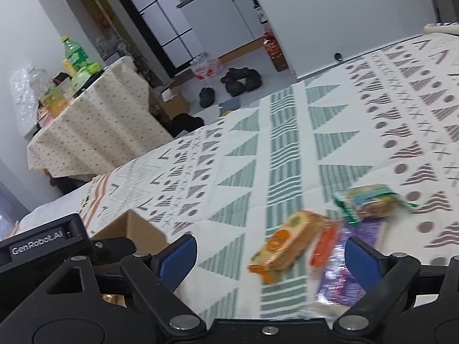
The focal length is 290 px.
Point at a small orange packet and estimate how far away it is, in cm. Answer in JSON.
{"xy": [323, 243], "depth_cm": 28.0}
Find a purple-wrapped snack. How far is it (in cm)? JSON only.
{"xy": [338, 283], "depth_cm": 23.4}
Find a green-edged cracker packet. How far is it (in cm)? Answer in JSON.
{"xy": [371, 203], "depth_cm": 26.8}
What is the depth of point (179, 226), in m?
0.444
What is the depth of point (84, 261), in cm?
7.7
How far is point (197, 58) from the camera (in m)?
2.444
